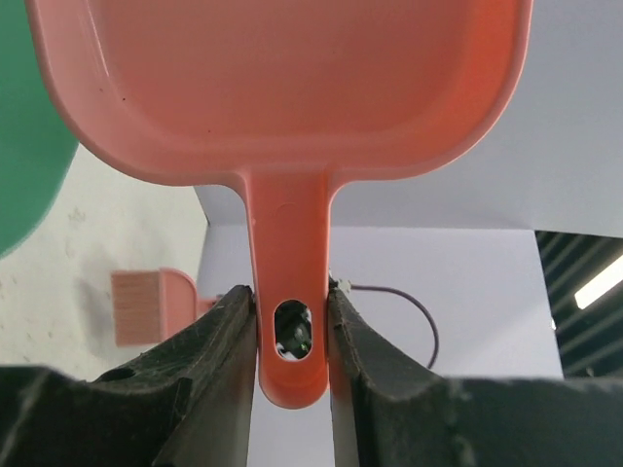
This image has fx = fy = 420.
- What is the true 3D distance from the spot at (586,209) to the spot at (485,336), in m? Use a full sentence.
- The distance separating the spot at (586,209) and the spot at (485,336) is roughly 0.421 m.
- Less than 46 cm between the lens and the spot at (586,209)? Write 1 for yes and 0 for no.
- 0
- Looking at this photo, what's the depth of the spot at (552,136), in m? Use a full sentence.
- The spot at (552,136) lies at roughly 0.907 m from the camera.
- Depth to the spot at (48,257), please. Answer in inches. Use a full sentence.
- From where the picture was taken, the spot at (48,257) is about 19.9 in away.
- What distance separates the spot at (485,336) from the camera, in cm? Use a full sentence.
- In this image, the depth of the spot at (485,336) is roughly 103.5 cm.
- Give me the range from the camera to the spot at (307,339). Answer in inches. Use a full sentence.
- In this image, the depth of the spot at (307,339) is roughly 5.5 in.
